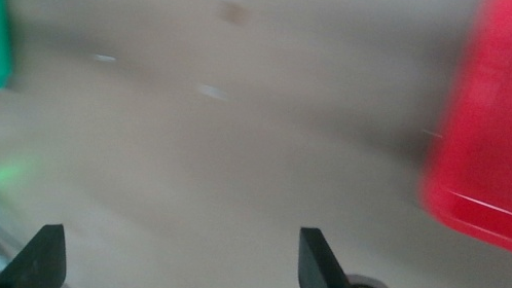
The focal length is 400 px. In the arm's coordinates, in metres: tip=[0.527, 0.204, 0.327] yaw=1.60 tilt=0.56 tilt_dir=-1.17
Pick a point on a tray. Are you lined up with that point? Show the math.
Tray: pixel (498, 120)
Where the gripper would land: (351, 63)
Error right in the picture ~ 0.142 m
Error up in the picture ~ -0.040 m
Picture right, in the arm's axes = (cos(yaw), sin(yaw)) = (cos(1.60), sin(1.60)) = (-0.029, 1.000)
Picture up, in the arm's axes = (-sin(yaw), cos(yaw)) = (-1.000, -0.029)
Move = error right * picture right + error up * picture up = 0.142 * (-0.029, 1.000) + (-0.040) * (-1.000, -0.029) = (0.036, 0.143) m
New position = tip + move = (0.527, 0.204) + (0.036, 0.143) = (0.563, 0.347) m
Distance to move = sqrt(0.036**2 + 0.143**2) = 0.147 m
Lined up (within 0.02 m)? 0.147 >= 0.02, so no
